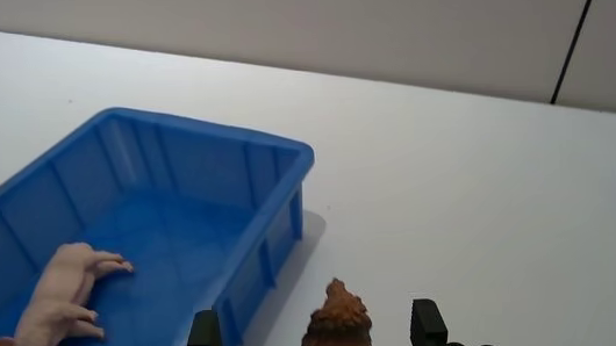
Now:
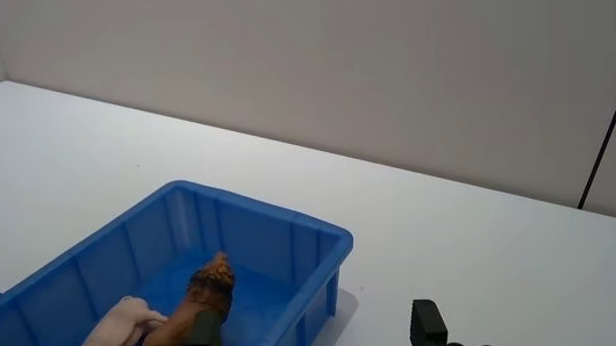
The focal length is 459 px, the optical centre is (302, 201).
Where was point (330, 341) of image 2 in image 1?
[299, 266]
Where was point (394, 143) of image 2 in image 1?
[353, 51]
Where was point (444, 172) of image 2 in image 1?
[408, 79]
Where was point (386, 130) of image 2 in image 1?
[343, 38]
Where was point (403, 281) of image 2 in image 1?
[373, 196]
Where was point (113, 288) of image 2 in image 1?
[50, 235]
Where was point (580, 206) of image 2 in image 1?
[553, 100]
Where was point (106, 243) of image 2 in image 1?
[32, 184]
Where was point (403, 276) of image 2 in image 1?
[372, 191]
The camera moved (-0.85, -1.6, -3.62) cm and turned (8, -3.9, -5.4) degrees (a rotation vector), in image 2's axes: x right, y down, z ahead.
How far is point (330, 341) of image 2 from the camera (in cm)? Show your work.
Match in image 1: (299, 266)
Lens distortion: small
With the camera's turn undone = (299, 266) rotated by (-8, 3.9, 5.4) degrees = (321, 334)
Disparity in x = 321 - 330 = -9 px, too small to triangulate
Depth by eye ≈ 35.0 cm
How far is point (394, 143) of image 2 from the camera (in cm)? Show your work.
Match in image 1: (353, 51)
Lens distortion: small
With the camera's turn undone = (353, 51) rotated by (-8, 3.9, 5.4) degrees = (393, 125)
Disparity in y = 125 - 143 = -18 px
Pixels from centre = 125 - 201 = -76 px
Depth = (focal length · move down - pixels from centre · move ahead) / disparity = (459 · (-1.6) - (-76) · (-3.62)) / (-18) = (-734.4 - 275.12) / (-18) = -1009.52 / (-18) = 56.1 cm
